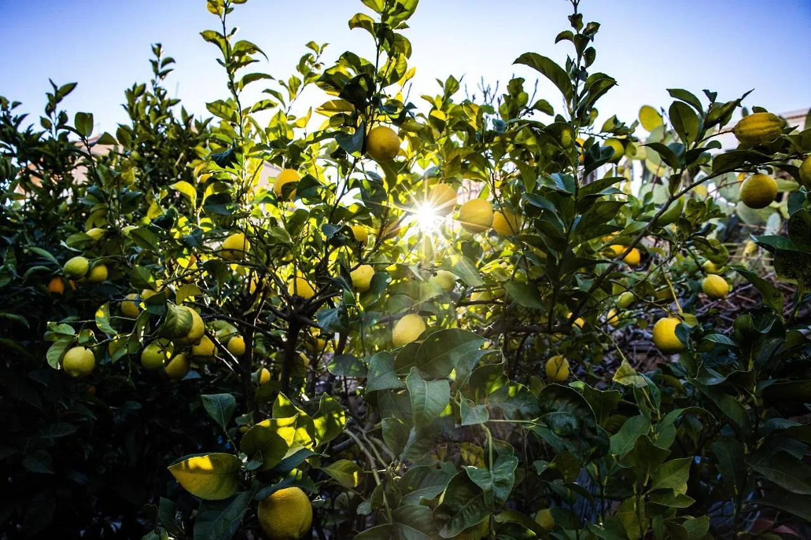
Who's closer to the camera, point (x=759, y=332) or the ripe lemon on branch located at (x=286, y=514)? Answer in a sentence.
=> Between point (x=759, y=332) and the ripe lemon on branch located at (x=286, y=514), the one that comes first in depth is the ripe lemon on branch located at (x=286, y=514).
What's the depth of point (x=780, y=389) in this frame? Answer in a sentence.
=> The distance between the lens and point (x=780, y=389) is 771 millimeters.
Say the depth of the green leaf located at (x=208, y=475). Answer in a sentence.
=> In this image, the depth of the green leaf located at (x=208, y=475) is roughly 618 millimeters.
